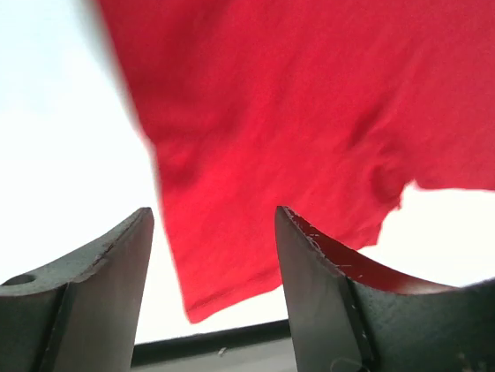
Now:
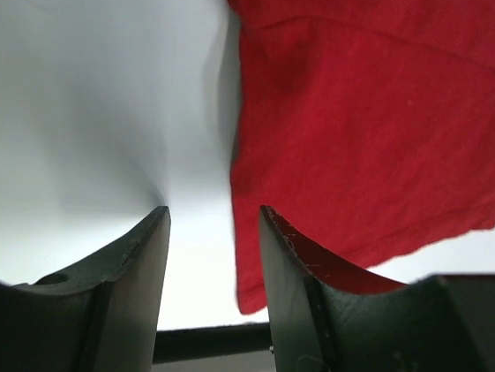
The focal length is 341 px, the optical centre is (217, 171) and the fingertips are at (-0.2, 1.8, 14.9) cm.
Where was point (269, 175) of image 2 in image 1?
[190, 229]
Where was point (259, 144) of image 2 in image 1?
[178, 212]
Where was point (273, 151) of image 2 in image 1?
[188, 215]
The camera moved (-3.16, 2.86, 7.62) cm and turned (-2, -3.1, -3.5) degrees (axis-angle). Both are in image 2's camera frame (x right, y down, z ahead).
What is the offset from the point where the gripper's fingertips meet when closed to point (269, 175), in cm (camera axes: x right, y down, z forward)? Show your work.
Match in image 1: (190, 229)
Lens distortion: small
Without the rotation = (190, 229) rotated by (2, 3.1, 3.5) degrees = (205, 215)
Disparity in x = 205 - 269 = -64 px
Pixels from centre = 205 - 217 = -12 px
Depth = (focal length * move right - pixels from centre * move ahead) / disparity = (341 * (-3.16) - (-12) * 7.62) / (-64) = (-1077.56 - (-91.44)) / (-64) = -986.12 / (-64) = 15.4 cm
Right of the camera = (x - centre x) * depth / focal length = (269 - 217) * 15.4 / 341 = 2.3 cm
Down from the camera = (y - centre y) * depth / focal length = (175 - 171) * 15.4 / 341 = 0.2 cm
Offset = (right, down, depth) - fingertips = (2.3, 0.2, 15.4) - (-0.2, 1.8, 14.9) = (2.5, -1.6, 0.5) cm
Between the fingers? no
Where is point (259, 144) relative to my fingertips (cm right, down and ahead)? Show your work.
Match in image 1: (178, 212)
Lens distortion: small
Without the rotation = (178, 212) rotated by (2, 3.1, 3.5) degrees = (195, 198)
Disparity in x = 195 - 259 = -64 px
Pixels from centre = 195 - 217 = -22 px
Depth = (focal length * move right - pixels from centre * move ahead) / disparity = (341 * (-3.16) - (-22) * 7.62) / (-64) = (-1077.56 - (-167.64)) / (-64) = -909.92 / (-64) = 14.2 cm
Right of the camera = (x - centre x) * depth / focal length = (259 - 217) * 14.2 / 341 = 1.7 cm
Down from the camera = (y - centre y) * depth / focal length = (144 - 171) * 14.2 / 341 = -1.1 cm
Offset = (right, down, depth) - fingertips = (1.7, -1.1, 14.2) - (-0.2, 1.8, 14.9) = (1.9, -2.9, -0.7) cm
Between the fingers? no
